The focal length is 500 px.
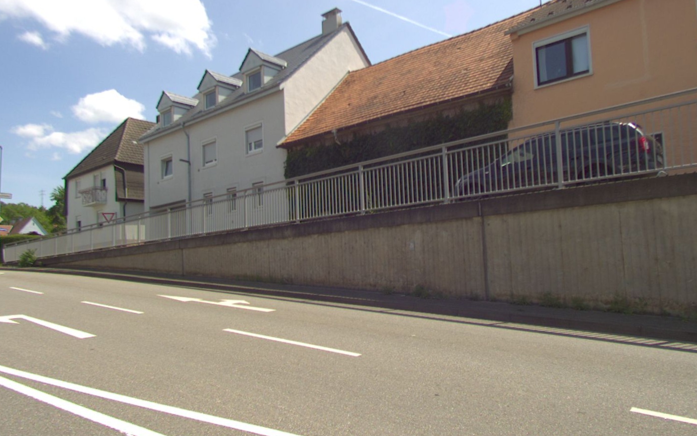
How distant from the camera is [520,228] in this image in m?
9.55

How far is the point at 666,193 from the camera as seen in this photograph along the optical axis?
7858 mm

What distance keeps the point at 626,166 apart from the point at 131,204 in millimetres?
33450

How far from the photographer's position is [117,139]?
39050mm

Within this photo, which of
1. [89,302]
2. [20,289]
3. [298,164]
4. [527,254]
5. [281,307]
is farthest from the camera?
[298,164]

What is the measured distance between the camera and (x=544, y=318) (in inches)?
318

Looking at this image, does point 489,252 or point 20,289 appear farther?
point 20,289

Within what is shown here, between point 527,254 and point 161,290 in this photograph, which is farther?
point 161,290

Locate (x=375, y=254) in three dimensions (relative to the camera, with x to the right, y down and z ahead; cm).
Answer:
(65, 86, 1193)

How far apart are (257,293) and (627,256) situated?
873 cm

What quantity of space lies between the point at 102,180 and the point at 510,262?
3461 cm

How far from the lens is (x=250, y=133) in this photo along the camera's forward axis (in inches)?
1037

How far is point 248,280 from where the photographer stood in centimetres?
1529

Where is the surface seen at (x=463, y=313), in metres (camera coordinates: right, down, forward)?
(2.10, 1.69, 9.05)

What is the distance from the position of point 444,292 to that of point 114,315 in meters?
6.82

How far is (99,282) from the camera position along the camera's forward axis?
61.7 feet

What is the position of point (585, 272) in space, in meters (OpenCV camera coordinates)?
(4.17, 0.93, 8.71)

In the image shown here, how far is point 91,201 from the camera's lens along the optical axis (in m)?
37.6

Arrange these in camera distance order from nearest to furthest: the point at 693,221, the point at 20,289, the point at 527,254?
the point at 693,221 → the point at 527,254 → the point at 20,289

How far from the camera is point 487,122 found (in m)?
17.4

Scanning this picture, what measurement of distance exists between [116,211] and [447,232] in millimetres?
30618

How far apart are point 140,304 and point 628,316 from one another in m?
10.2

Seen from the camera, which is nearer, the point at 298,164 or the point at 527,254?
the point at 527,254
